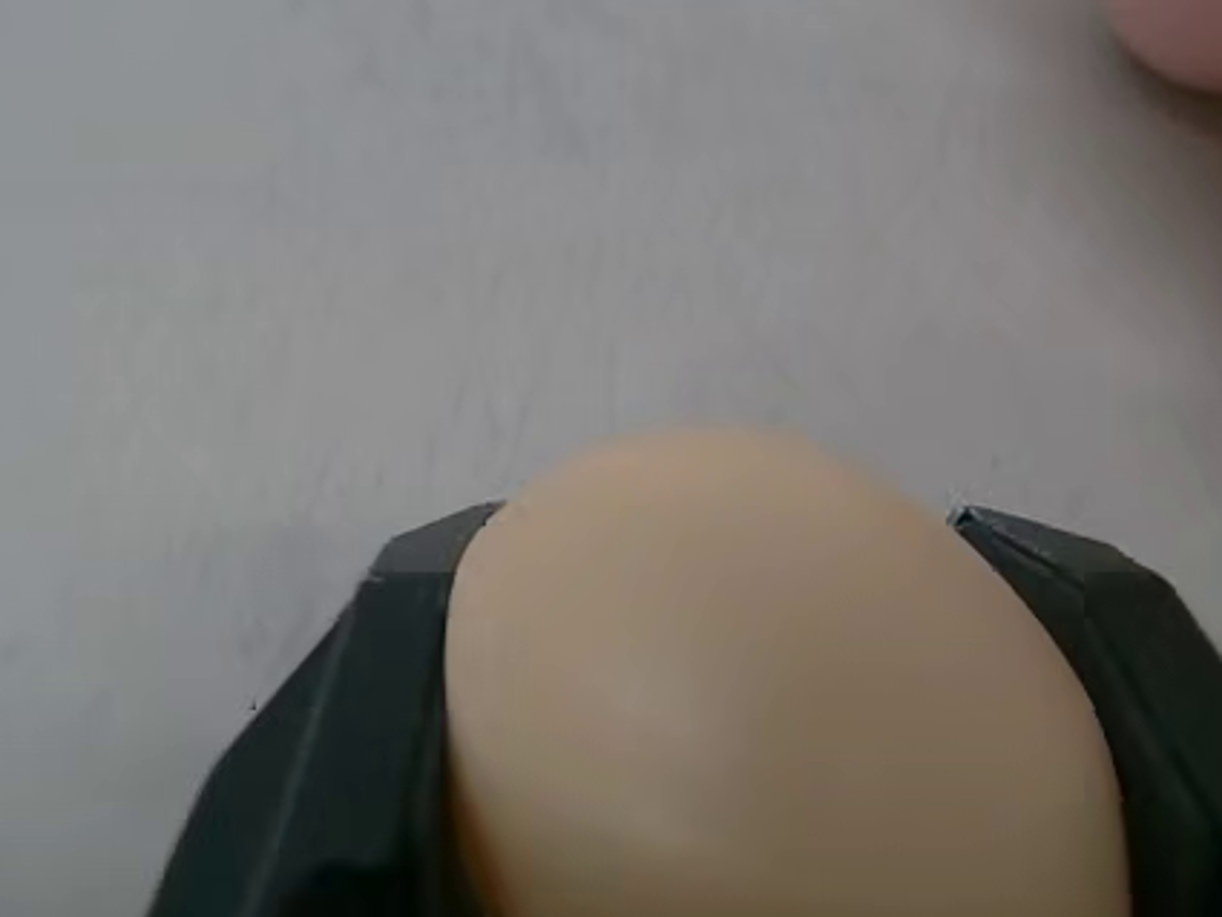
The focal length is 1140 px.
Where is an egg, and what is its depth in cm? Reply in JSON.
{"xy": [786, 794], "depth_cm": 6.2}
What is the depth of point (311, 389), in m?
0.111
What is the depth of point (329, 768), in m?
0.063
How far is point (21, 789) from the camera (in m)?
0.090
